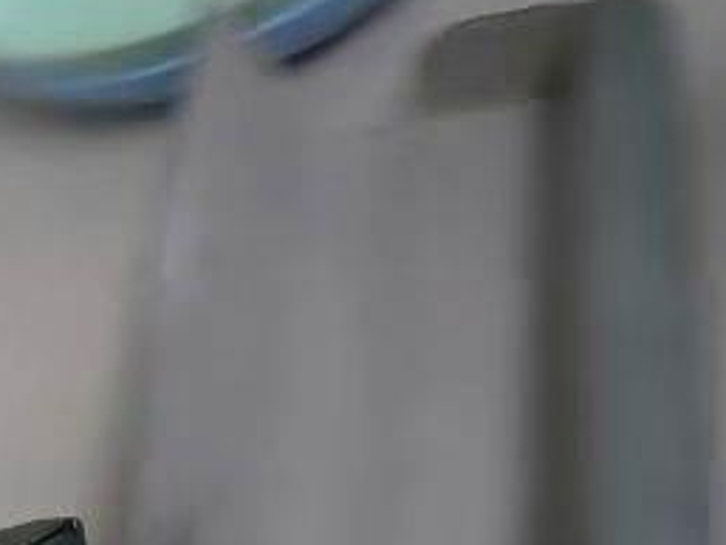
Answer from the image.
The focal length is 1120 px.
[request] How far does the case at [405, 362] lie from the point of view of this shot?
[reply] 23.2 centimetres
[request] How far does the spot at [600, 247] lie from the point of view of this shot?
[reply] 20.4 centimetres
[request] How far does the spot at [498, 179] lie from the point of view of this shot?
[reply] 25.0 centimetres
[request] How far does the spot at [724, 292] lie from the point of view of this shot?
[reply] 21.7 centimetres
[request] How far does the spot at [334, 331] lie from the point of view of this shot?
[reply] 24.1 centimetres
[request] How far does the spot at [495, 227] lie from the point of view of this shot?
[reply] 24.3 centimetres
